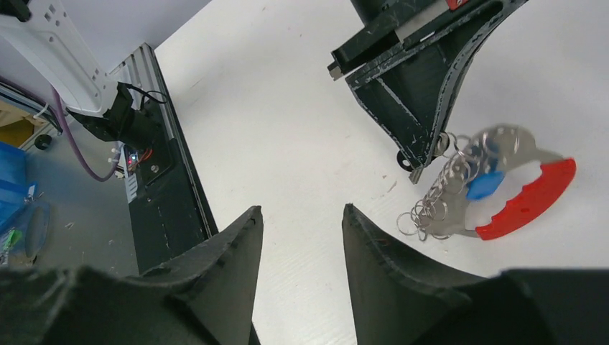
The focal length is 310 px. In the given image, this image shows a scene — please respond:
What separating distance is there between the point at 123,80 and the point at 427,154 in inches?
29.59

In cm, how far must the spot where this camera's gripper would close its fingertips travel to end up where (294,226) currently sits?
25.6

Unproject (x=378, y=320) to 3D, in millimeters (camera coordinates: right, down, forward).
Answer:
(18, 36, 77)

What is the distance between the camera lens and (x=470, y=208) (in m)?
0.32

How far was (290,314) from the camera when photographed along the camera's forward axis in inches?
14.17

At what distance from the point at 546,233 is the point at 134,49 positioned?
0.88 metres

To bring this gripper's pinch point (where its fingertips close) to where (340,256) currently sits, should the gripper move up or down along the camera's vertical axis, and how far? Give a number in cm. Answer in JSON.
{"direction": "down", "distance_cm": 7.7}

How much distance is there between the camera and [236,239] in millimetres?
98

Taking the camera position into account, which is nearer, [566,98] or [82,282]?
[82,282]

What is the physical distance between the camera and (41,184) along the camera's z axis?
0.71 m

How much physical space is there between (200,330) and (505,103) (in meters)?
0.40

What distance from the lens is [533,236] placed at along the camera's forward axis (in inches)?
11.52

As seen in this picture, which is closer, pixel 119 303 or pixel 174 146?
pixel 119 303

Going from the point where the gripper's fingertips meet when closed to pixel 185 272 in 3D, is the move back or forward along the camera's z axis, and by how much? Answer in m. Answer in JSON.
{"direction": "back", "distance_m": 0.078}

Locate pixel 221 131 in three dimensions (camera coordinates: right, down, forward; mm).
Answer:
(-141, -73, 525)

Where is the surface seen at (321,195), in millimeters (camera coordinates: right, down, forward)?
(21, 27, 402)

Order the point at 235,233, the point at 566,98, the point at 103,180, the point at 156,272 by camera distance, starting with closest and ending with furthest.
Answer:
1. the point at 156,272
2. the point at 235,233
3. the point at 566,98
4. the point at 103,180

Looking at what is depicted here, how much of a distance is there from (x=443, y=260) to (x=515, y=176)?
11.3 cm

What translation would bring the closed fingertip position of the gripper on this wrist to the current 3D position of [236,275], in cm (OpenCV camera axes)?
(-1.9, 1.2, -5.9)

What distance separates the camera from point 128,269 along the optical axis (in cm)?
49.7

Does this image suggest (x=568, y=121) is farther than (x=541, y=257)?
Yes

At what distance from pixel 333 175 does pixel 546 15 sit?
1.042 ft

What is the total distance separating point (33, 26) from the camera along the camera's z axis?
34.0 centimetres

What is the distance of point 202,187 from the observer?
0.50 metres

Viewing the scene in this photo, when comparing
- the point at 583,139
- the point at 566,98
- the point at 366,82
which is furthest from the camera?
the point at 566,98

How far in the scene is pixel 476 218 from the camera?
1.030 ft

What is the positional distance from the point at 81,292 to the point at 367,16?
0.617ft
